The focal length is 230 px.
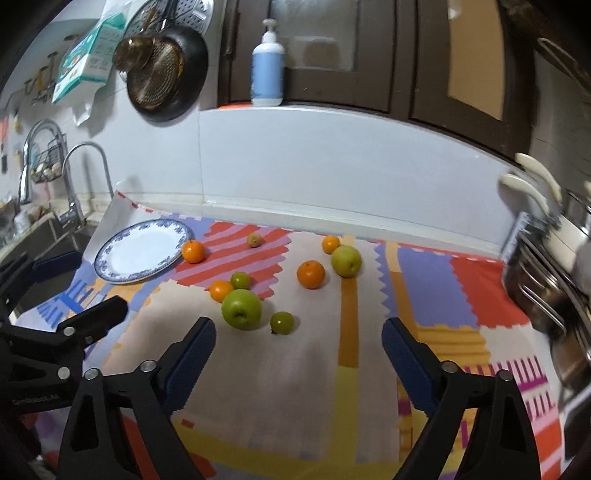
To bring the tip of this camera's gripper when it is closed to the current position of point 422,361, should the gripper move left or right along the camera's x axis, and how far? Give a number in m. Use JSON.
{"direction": "right", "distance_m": 0.045}

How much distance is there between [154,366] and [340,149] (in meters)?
0.398

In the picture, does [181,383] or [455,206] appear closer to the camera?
[181,383]

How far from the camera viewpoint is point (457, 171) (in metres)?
0.337

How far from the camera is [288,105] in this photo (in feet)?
1.204

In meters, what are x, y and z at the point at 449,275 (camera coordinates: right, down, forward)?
(0.300, 0.042, 0.382)

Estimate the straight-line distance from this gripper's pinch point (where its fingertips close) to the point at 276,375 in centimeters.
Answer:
13.5

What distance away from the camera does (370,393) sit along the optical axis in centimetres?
20.5

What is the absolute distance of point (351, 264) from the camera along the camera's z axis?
34.3 cm

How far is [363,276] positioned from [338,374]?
184 mm

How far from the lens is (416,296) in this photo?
33.4 centimetres

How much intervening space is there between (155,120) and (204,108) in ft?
0.392

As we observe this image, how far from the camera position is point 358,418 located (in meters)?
0.182

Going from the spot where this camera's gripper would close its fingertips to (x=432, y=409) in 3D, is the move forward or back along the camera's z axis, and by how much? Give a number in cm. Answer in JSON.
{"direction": "back", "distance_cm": 7.6}

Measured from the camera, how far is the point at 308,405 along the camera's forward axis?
194 mm

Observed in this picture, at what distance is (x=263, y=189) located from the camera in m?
0.439

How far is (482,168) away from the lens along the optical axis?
1.038 ft

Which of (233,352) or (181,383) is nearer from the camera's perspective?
(181,383)

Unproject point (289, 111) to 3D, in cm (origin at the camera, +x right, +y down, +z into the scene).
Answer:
(-1.6, -24.9, 34.1)

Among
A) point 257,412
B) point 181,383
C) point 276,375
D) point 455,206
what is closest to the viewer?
point 181,383

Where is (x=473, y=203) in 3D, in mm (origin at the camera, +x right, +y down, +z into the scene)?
(363, -105, 362)

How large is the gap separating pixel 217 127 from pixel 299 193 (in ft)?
0.698

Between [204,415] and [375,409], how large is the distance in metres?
0.176

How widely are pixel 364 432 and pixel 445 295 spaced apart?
27.4 cm

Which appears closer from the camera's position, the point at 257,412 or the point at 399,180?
the point at 257,412

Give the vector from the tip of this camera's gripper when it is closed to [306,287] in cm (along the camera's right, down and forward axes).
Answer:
(1.0, 1.2, 20.3)

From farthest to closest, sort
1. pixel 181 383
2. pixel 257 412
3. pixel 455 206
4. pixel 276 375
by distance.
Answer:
pixel 455 206 → pixel 276 375 → pixel 257 412 → pixel 181 383
